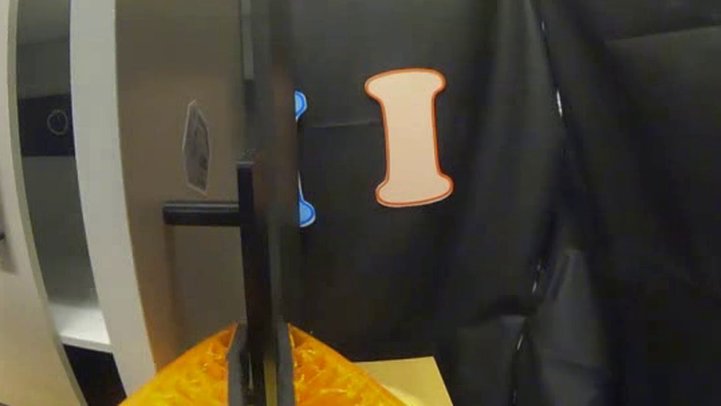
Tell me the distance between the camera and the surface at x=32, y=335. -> 0.11 m
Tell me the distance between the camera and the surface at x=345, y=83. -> 0.24 m
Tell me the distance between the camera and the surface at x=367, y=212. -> 0.26 m
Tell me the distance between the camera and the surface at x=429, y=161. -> 0.26 m
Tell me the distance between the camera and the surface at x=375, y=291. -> 0.27 m
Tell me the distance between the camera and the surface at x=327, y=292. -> 0.27 m
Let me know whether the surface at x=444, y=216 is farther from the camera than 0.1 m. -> Yep
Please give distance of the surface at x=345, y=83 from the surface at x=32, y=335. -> 0.21 m
